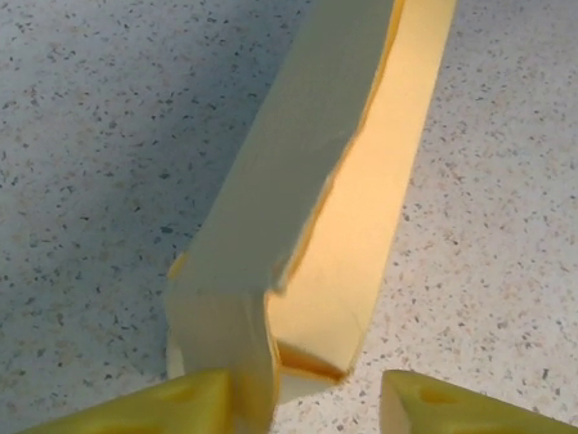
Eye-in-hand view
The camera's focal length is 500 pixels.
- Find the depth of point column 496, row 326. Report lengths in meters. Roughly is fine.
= 0.23
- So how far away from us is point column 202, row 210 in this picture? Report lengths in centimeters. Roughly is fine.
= 23
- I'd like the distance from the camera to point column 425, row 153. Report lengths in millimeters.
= 266
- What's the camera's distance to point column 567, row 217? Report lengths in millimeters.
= 269
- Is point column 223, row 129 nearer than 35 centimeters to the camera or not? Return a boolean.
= True
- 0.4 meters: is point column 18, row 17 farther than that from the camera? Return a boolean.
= False
